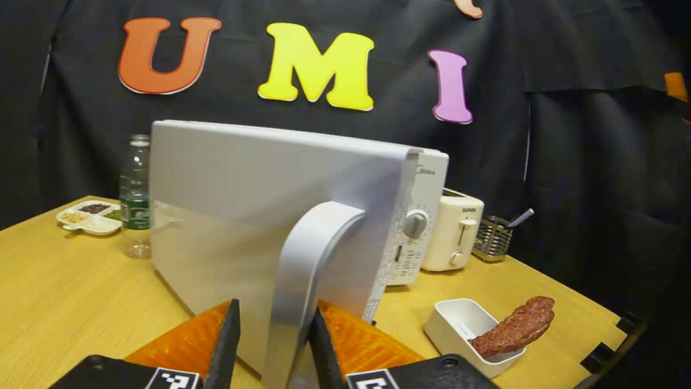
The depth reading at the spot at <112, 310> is 8.6 inches.
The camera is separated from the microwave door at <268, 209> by 6.1 inches.
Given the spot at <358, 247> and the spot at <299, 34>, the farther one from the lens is the spot at <299, 34>.
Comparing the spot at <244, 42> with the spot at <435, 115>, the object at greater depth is the spot at <435, 115>.
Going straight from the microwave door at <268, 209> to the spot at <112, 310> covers 10.4 inches.
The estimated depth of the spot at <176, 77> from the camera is 24.5 inches.
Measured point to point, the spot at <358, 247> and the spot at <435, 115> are 33.9 inches apart.
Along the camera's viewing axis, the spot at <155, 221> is 10.7 inches out.
